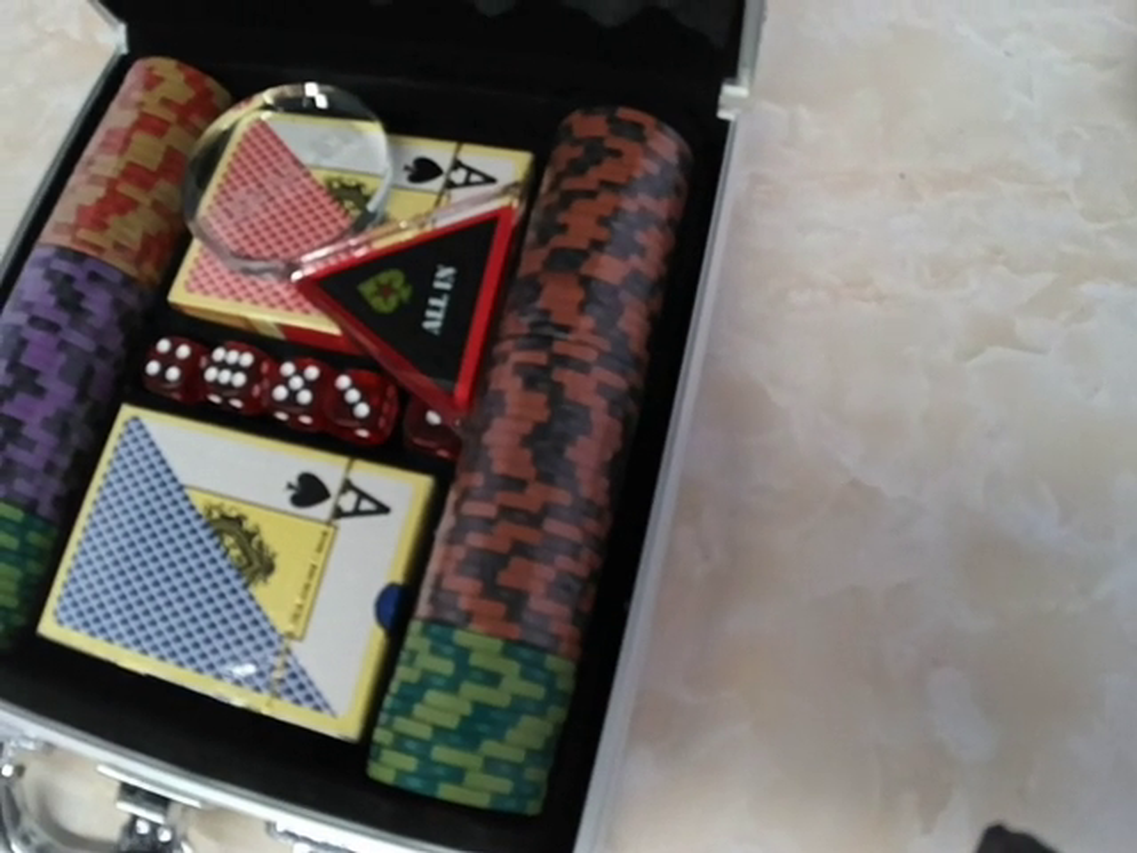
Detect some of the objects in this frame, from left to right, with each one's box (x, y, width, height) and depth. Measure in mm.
silver poker case: [0, 0, 764, 853]; 247 mm
poker chip: [39, 57, 190, 233]; 235 mm
red dice: [144, 336, 64, 69]; 237 mm
red playing card box: [169, 114, 364, 240]; 248 mm
clear round disc: [183, 84, 208, 193]; 247 mm
red dice: [203, 341, 72, 75]; 235 mm
red dice: [266, 357, 66, 75]; 232 mm
red playing card box: [297, 201, 224, 224]; 229 mm
red dice: [327, 370, 71, 76]; 231 mm
poker chip: [368, 620, 208, 194]; 178 mm
poker chip: [371, 108, 318, 706]; 190 mm
red dice: [403, 398, 59, 64]; 227 mm

